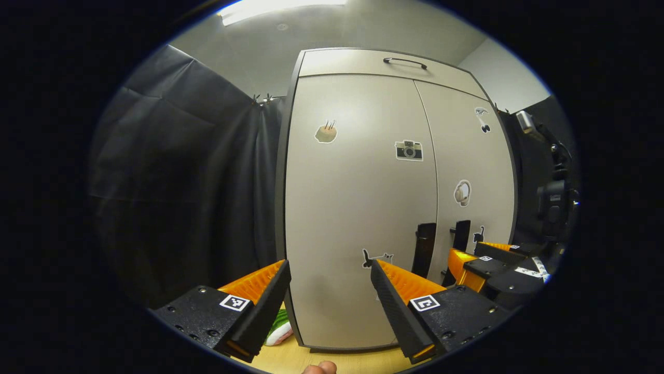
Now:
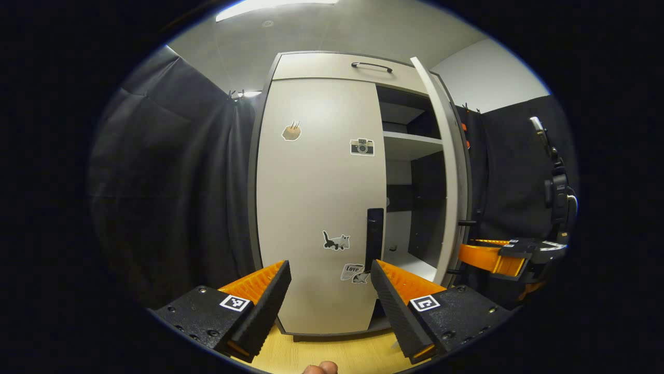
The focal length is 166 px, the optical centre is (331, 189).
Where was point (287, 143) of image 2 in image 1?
[321, 145]
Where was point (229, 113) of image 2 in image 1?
[255, 117]
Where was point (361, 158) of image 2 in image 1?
[409, 163]
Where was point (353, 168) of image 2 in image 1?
[399, 174]
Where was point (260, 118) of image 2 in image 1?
[288, 118]
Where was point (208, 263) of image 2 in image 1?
[230, 269]
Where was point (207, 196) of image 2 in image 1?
[233, 201]
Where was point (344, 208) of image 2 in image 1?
[388, 221]
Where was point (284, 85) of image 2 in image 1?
[312, 82]
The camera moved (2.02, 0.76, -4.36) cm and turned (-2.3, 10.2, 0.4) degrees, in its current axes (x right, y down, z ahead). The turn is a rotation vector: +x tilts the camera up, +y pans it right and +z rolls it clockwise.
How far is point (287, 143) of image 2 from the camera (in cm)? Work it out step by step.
Same point in image 1: (321, 145)
Lens distortion: too large to triangulate
Depth by eye ≈ 29.0 cm
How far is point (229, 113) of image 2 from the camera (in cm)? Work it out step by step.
Same point in image 1: (255, 117)
Lens distortion: too large to triangulate
Depth by eye ≈ 79.3 cm
